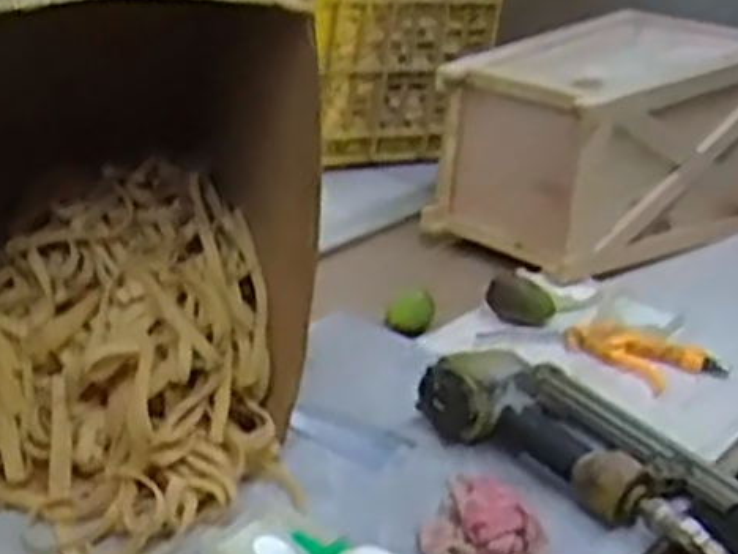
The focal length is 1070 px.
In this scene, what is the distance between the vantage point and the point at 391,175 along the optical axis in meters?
1.450

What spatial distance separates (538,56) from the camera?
1495 millimetres

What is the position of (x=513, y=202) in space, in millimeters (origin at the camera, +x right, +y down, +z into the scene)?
(160, -86, 1258)

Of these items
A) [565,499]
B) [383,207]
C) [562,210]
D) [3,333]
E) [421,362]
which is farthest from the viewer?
[383,207]

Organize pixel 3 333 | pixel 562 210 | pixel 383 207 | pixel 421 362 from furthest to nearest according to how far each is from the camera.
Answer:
1. pixel 383 207
2. pixel 562 210
3. pixel 421 362
4. pixel 3 333

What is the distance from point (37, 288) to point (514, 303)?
539 mm

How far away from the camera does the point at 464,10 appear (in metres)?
1.479

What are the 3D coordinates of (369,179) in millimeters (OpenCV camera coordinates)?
(-2, -132, 1454)

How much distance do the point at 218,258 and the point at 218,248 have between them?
0.021m

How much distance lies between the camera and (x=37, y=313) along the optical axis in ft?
2.702

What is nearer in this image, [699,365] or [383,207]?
[699,365]

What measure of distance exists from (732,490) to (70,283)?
544 millimetres

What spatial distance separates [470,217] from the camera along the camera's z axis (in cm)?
130.5

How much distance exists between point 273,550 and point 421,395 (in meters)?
0.222

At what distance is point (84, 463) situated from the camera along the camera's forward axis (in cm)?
81.8

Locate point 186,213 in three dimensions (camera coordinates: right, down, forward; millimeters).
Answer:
(-151, -52, 875)

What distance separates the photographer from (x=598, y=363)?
1.095m

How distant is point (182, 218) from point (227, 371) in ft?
0.438

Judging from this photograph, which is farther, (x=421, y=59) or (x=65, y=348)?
(x=421, y=59)

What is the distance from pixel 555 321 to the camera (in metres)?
1.169

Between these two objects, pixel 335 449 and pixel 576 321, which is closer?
pixel 335 449

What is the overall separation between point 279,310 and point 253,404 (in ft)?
0.261

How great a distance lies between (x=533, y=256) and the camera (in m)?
1.269
